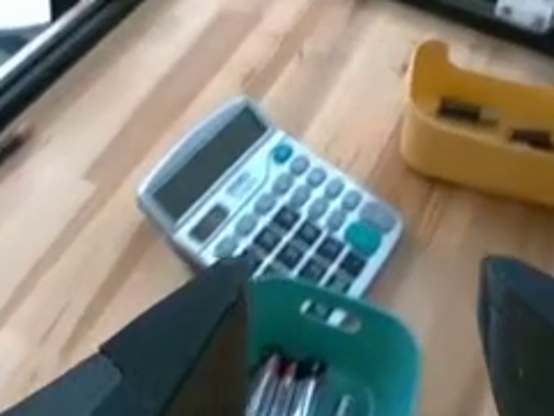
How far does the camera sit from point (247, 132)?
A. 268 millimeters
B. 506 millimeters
B
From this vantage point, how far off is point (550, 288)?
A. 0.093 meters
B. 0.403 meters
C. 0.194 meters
A
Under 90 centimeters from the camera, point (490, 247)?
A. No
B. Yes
B
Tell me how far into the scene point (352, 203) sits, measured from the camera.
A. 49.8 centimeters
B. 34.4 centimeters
A
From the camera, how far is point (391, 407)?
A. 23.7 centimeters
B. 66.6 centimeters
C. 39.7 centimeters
C
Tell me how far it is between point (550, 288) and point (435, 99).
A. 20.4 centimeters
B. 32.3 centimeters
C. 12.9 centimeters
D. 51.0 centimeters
D
